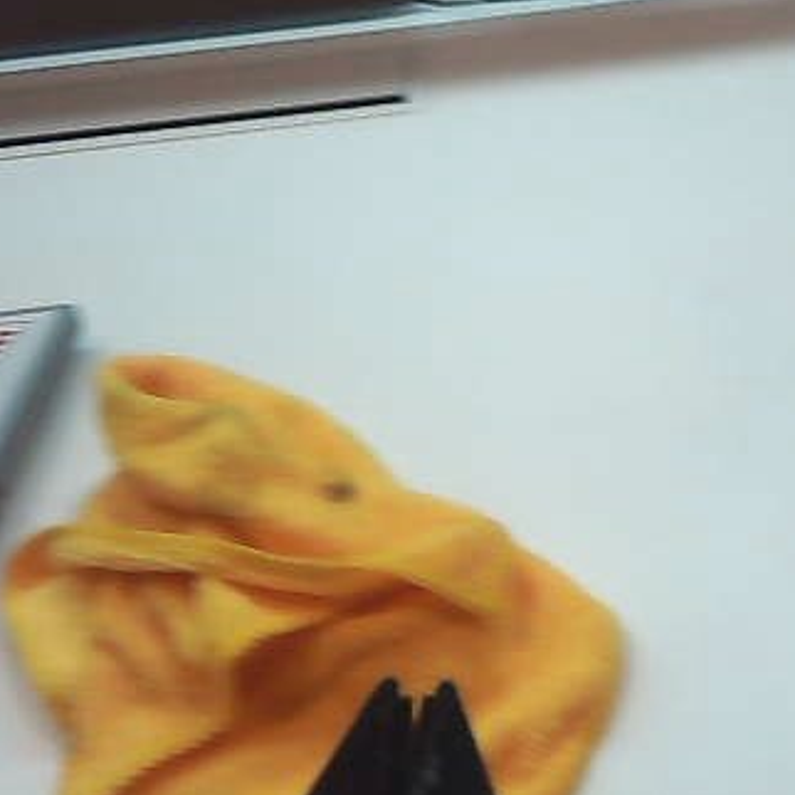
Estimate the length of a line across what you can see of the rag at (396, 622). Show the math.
True size ≈ 16.7 cm
Edges: (6, 622), (618, 622)
Size in the image = 618 − 6 = 612 px
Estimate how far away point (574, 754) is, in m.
0.27
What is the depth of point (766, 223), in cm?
48.5
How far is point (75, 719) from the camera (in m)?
0.28
